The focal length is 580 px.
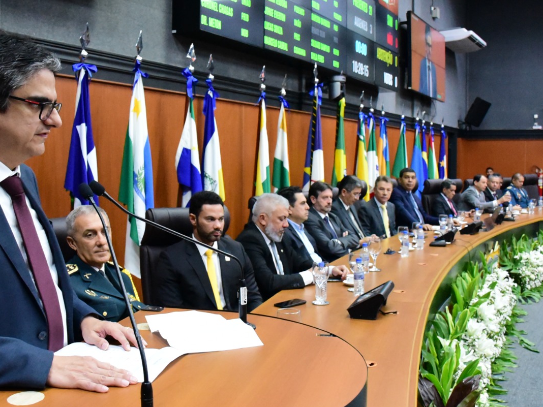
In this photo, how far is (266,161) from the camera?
16.8 ft

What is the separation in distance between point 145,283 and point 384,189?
3497 millimetres

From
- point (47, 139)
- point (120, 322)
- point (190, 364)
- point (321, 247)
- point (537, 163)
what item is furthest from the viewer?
point (537, 163)

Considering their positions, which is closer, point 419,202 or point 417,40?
point 419,202

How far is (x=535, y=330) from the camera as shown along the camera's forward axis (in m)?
4.54

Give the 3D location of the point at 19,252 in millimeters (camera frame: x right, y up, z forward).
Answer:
(-533, -103, 1214)

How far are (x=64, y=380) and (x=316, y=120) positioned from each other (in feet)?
16.6

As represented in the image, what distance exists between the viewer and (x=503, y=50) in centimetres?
1270

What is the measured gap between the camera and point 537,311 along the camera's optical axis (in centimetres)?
512

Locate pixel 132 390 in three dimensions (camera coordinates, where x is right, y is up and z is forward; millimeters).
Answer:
(-270, -363, 1134)

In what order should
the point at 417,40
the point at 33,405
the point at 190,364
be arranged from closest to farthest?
1. the point at 33,405
2. the point at 190,364
3. the point at 417,40

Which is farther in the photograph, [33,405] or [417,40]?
[417,40]

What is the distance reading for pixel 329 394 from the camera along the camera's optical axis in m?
1.12

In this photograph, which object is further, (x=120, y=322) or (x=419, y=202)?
(x=419, y=202)

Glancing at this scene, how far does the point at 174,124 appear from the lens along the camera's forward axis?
177 inches

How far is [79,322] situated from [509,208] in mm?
7547

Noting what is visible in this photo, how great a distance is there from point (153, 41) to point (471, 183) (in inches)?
282

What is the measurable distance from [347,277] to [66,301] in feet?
6.14

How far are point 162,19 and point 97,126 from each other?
1108mm

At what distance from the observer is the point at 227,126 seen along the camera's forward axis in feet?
16.8

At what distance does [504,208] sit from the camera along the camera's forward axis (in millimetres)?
7992

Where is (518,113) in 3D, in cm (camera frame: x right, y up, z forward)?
(529, 193, 1259)

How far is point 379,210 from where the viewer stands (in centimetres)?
597
